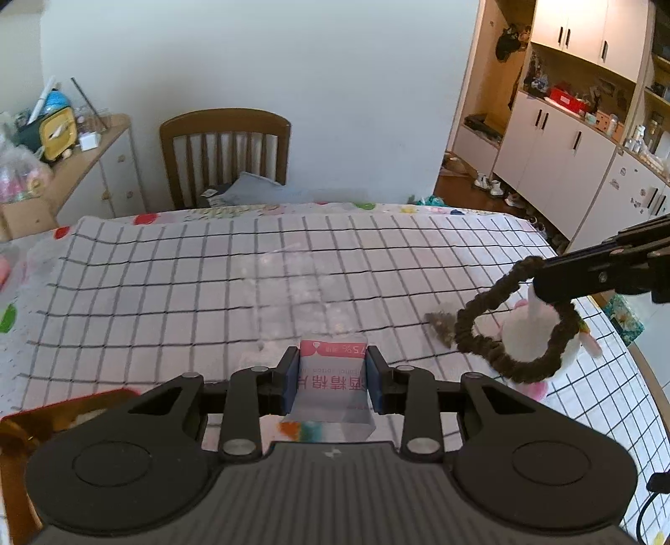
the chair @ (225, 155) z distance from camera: 100 centimeters
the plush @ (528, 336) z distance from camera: 30 centimeters
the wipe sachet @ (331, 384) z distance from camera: 15 centimeters
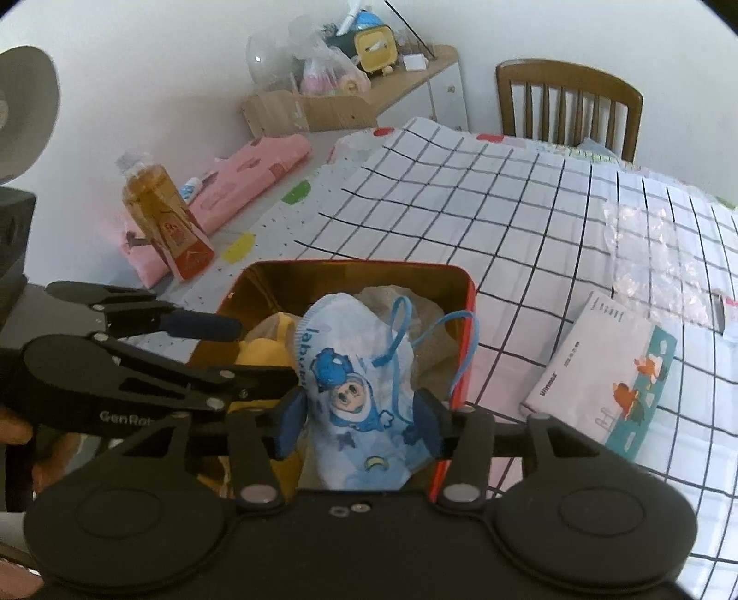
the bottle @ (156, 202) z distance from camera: 33 centimeters
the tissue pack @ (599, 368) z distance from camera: 18 centimeters
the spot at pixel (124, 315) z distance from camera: 16 centimeters
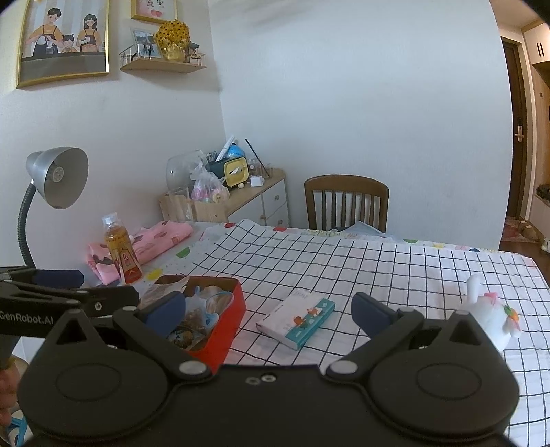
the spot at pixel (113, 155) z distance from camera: 82 centimeters
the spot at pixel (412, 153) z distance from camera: 108 centimeters
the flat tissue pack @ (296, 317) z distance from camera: 41 centimeters
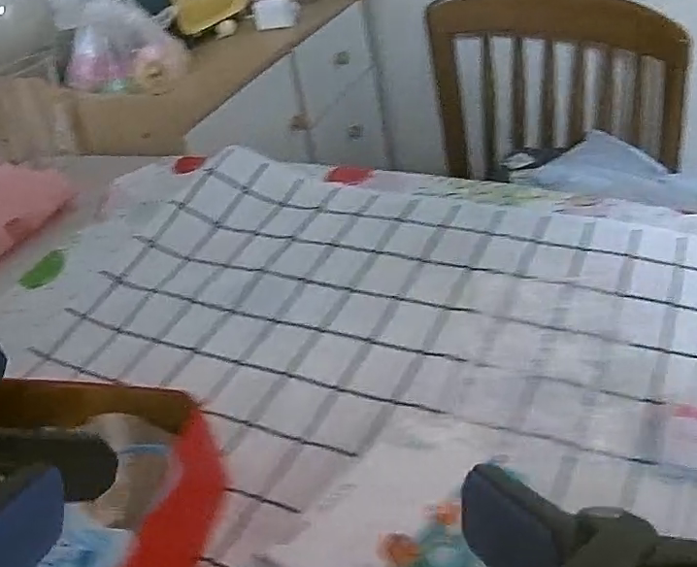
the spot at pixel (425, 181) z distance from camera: 66 centimeters
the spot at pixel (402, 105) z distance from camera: 135 centimeters
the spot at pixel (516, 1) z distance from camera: 107 centimeters
